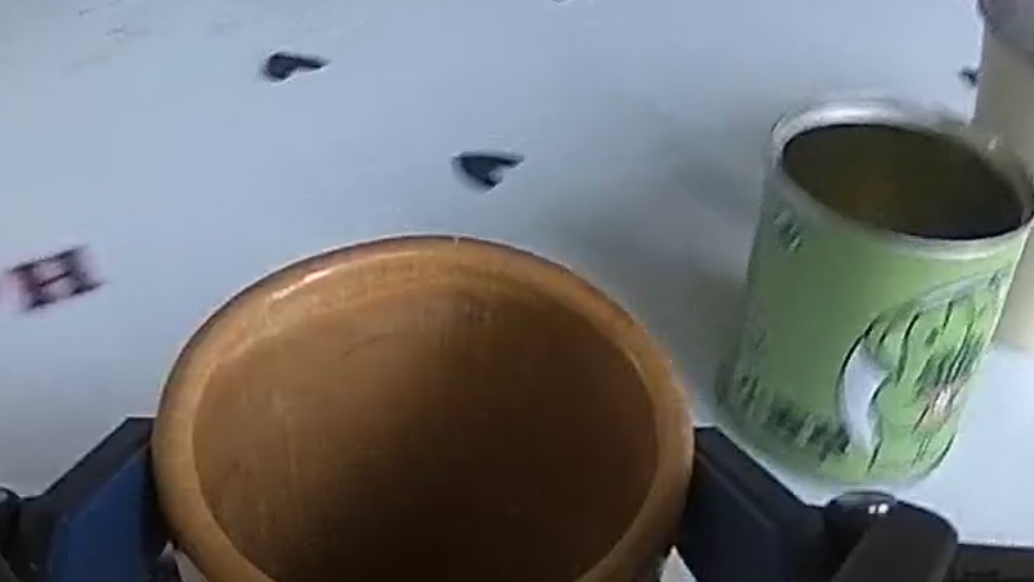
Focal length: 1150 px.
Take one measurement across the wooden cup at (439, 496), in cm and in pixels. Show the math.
Real span ≈ 5.8 cm
Opposite edges: (156, 496), (686, 496)
Apparent span = 686 − 156 = 530 px
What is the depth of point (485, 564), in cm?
17.0
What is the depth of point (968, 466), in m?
0.283
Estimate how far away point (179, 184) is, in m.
0.397
